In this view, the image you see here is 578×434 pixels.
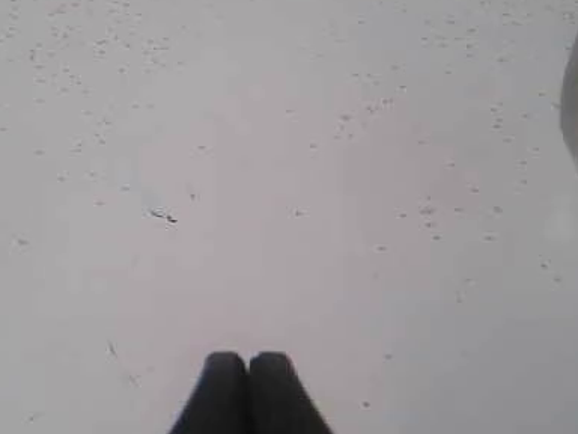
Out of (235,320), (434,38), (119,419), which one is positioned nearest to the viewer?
(119,419)

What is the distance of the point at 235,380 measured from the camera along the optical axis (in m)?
0.104

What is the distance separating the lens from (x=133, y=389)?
26.1 centimetres

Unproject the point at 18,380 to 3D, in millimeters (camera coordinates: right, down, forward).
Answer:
(-99, 60, 267)

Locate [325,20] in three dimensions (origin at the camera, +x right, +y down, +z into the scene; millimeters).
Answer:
(20, -109, 414)

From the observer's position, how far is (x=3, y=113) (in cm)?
37.9

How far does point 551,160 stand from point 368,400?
0.140m

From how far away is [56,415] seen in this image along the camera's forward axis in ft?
0.839

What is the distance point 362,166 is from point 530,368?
11.4 cm

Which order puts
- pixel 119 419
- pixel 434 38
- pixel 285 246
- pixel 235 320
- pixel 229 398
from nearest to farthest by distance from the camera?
pixel 229 398 → pixel 119 419 → pixel 235 320 → pixel 285 246 → pixel 434 38

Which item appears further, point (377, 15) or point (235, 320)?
point (377, 15)

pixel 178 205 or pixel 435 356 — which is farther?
pixel 178 205

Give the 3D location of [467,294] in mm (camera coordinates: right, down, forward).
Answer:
(65, 29, 280)

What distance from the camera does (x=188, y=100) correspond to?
374 mm

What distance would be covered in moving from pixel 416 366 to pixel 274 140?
0.133 metres

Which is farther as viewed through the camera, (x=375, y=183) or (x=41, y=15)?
(x=41, y=15)

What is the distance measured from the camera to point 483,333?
0.878 ft

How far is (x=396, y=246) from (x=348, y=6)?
0.179 metres

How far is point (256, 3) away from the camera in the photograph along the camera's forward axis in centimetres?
43.2

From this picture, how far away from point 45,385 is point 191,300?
62 mm

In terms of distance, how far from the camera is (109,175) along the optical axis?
0.339 meters

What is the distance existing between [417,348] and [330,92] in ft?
0.499

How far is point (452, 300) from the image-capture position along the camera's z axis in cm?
27.8
